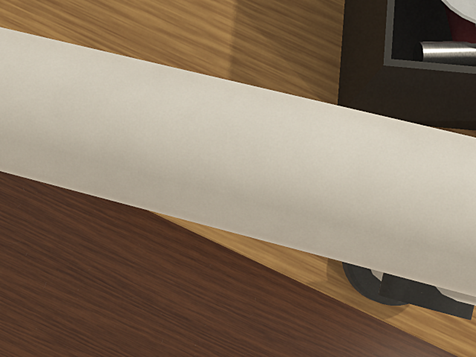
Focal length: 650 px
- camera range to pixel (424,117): 71.1 cm
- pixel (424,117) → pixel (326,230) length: 50.5 cm
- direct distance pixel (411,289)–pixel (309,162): 33.4 cm
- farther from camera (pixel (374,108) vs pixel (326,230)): pixel (374,108)
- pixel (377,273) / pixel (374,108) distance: 17.3 cm
